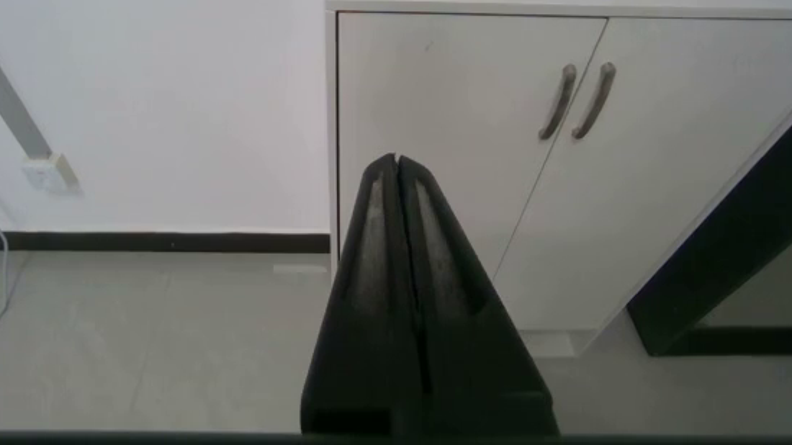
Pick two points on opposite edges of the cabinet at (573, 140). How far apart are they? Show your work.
Physical size: about 49.2 cm
Opposite edges: (330, 140), (775, 140)
Size in the image = 775 - 330 = 445 px
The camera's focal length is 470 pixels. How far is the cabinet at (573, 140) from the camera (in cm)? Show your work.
Distance from the camera = focal length * physical size / size in the image = 470 * 49.2 / 445 = 52.0 cm
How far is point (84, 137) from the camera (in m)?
0.855
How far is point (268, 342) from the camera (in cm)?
97.2
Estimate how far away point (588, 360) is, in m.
0.980
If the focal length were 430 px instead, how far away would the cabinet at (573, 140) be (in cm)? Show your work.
Distance from the camera = focal length * physical size / size in the image = 430 * 49.2 / 445 = 47.5 cm
